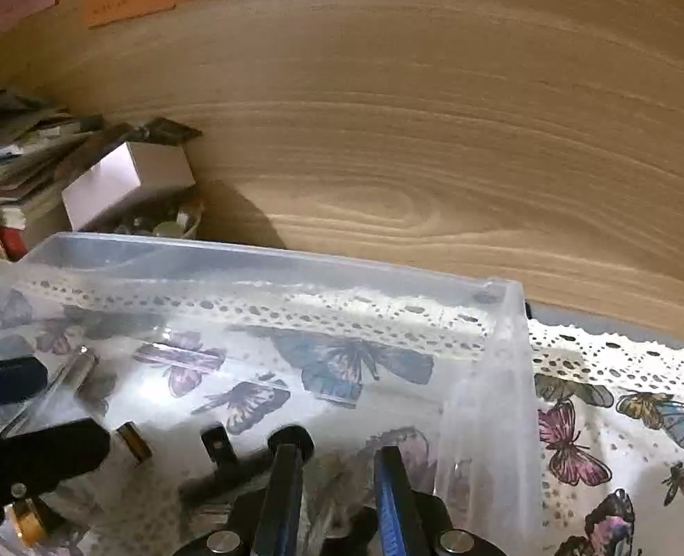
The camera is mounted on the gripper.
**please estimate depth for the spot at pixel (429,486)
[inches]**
6.7 inches

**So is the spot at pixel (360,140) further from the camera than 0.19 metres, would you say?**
yep

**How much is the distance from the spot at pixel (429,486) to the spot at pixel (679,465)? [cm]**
15.1 centimetres

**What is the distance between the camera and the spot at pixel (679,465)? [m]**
0.167 metres

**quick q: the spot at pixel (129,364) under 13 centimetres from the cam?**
nope

